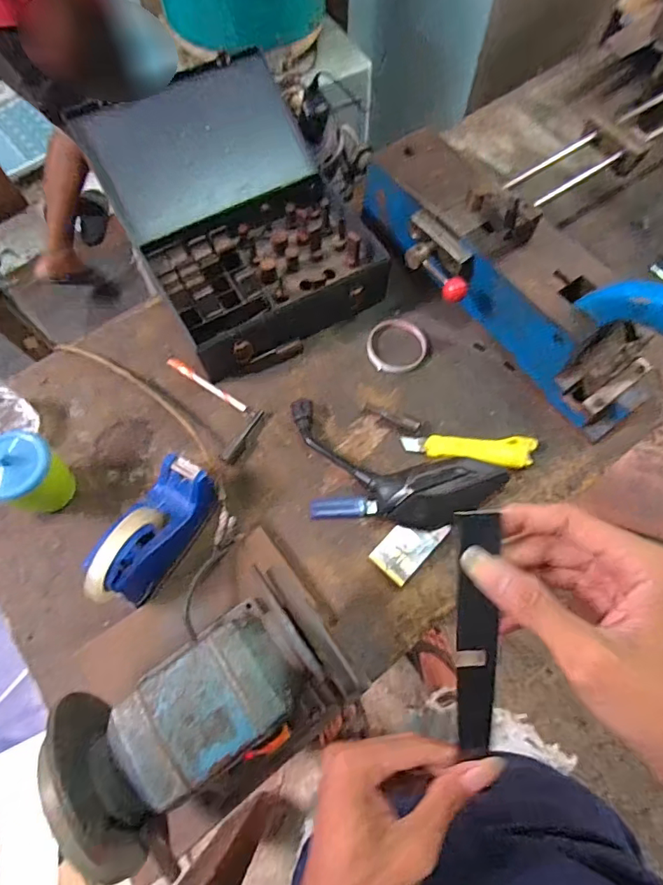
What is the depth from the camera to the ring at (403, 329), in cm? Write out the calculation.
Opposite edges: (365, 346), (430, 346)
Real size across the view ≈ 9.2 cm
Size in the image = 430 - 365 = 65 px
Focal length ≈ 480 px
Depth = focal length · real size / size in the image = 480 · 9.2 / 65 = 67.9 cm
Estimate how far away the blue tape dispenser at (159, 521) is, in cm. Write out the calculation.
Opposite edges: (201, 467), (97, 602)
Real size across the view ≈ 18.2 cm
Size in the image = √((201 - 97)² + (602 - 467)²) = 170 px
Depth = focal length · real size / size in the image = 480 · 18.2 / 170 = 51.4 cm
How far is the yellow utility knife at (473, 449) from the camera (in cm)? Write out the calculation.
Opposite edges: (402, 446), (538, 447)
Real size across the view ≈ 17.4 cm
Size in the image = √((538 - 402)² + (447 - 446)²) = 136 px
Depth = focal length · real size / size in the image = 480 · 17.4 / 136 = 61.4 cm
